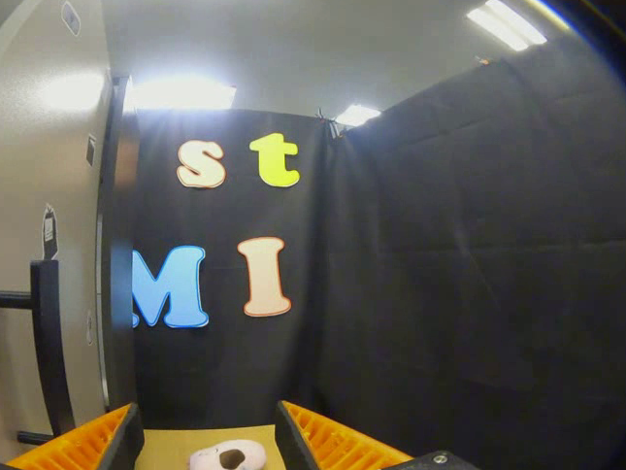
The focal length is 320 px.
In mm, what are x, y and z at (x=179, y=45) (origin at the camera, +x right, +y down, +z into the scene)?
(-806, -1648, 1763)

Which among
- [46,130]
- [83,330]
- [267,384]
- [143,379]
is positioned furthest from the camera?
[267,384]

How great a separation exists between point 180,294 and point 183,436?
1.668 feet

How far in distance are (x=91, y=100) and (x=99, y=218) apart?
0.196 meters

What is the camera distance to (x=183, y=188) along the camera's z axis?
3.378 ft

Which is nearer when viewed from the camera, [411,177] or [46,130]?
[46,130]

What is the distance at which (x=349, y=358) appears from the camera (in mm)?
916

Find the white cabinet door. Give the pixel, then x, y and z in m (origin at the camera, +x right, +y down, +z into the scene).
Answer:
(12, 282), at (-0.156, 0.025, 0.105)

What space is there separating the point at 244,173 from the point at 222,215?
217mm

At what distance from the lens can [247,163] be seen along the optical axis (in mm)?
1166

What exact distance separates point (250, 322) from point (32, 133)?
931 millimetres

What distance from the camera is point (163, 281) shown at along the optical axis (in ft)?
2.952

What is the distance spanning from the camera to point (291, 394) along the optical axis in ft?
3.048

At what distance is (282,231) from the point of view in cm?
110.5

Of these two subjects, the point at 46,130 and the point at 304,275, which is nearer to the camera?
the point at 46,130

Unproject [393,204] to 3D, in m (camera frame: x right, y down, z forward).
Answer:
(0.263, -0.112, 0.975)

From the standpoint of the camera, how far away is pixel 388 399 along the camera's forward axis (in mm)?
782

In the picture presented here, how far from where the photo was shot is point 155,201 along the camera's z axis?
97.2 centimetres
